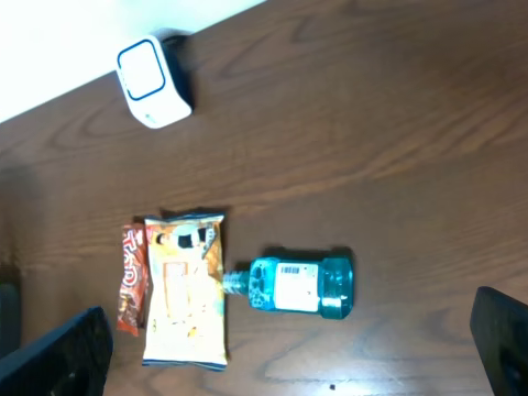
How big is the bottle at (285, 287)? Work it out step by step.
True span ≈ 17.5 cm
Edges: (223, 287), (352, 287)
Apparent span = 352 - 223 = 129 px
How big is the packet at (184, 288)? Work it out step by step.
True span ≈ 21.2 cm
Edges: (184, 216), (184, 363)
Apparent span = 363 - 216 = 147 px
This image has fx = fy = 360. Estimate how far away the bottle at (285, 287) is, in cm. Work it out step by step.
Depth = focal length * true span / apparent span = 360 * 17.5 / 129 = 48.8 cm
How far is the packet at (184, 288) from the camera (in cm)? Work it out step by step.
Depth = focal length * true span / apparent span = 360 * 21.2 / 147 = 51.9 cm
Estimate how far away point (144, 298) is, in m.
0.566
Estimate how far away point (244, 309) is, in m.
0.516
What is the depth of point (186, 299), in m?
0.511
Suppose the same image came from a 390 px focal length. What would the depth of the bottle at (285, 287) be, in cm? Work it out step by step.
Depth = focal length * true span / apparent span = 390 * 17.5 / 129 = 52.9 cm
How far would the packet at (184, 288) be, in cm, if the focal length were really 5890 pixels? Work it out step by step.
Depth = focal length * true span / apparent span = 5890 * 21.2 / 147 = 849.4 cm
